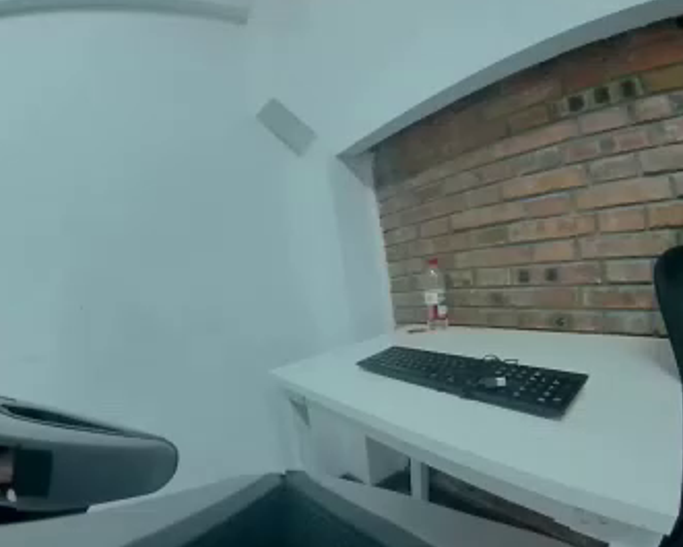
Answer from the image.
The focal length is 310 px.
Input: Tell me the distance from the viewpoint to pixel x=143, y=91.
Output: 0.89 meters
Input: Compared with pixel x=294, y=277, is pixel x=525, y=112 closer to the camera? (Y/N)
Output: Y
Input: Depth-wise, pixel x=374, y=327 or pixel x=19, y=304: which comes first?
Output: pixel x=19, y=304
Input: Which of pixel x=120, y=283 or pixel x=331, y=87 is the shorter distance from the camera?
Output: pixel x=120, y=283
